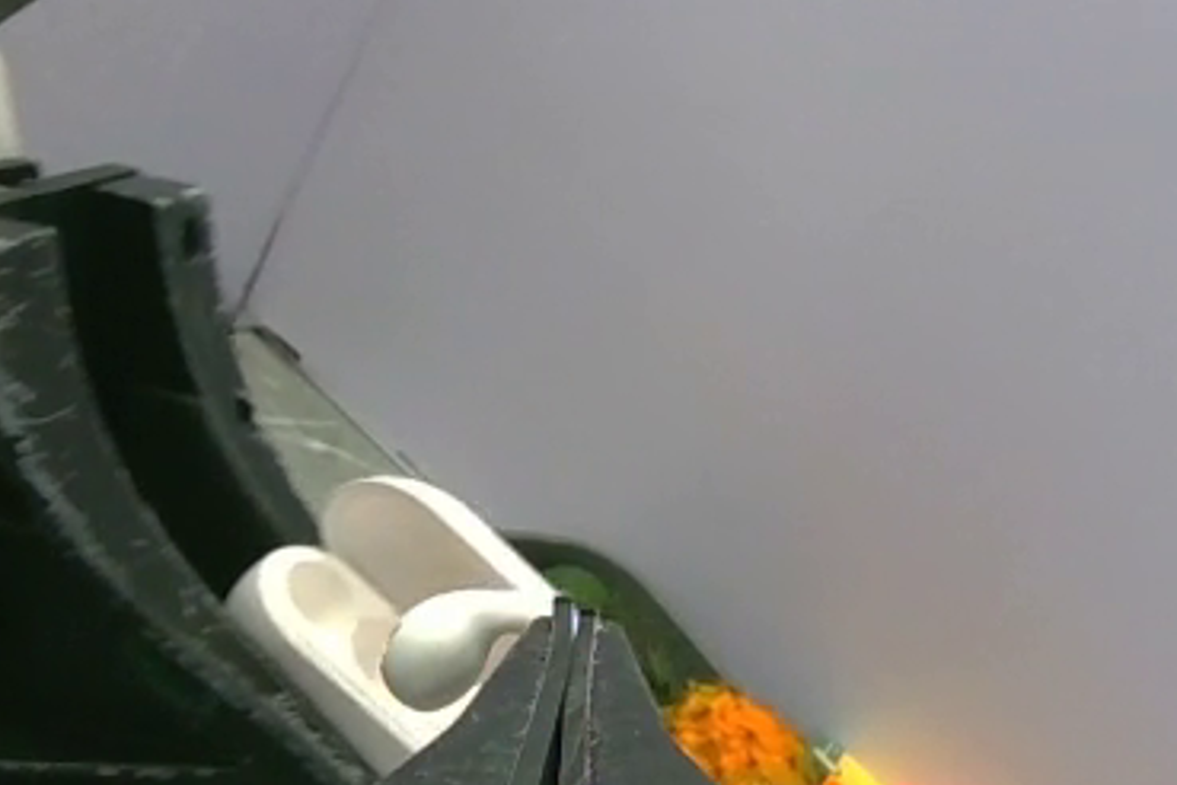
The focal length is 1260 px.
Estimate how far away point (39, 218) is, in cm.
18.9
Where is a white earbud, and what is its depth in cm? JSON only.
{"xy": [441, 646], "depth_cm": 14.9}
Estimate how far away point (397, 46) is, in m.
0.94
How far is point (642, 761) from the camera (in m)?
0.10
